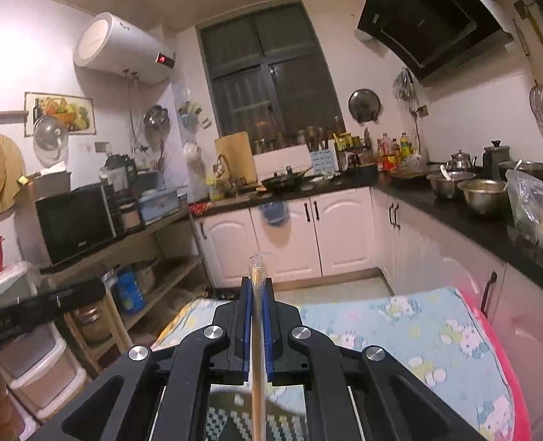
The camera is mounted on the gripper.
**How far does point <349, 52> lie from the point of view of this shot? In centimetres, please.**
About 171.2 centimetres

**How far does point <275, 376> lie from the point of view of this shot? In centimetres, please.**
About 6.6 centimetres

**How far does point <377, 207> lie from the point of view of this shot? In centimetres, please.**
About 137.4 centimetres

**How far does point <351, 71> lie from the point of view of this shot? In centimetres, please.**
About 175.4 centimetres

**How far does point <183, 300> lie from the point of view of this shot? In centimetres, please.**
About 135.3 centimetres

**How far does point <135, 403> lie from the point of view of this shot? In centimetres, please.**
About 4.2 centimetres

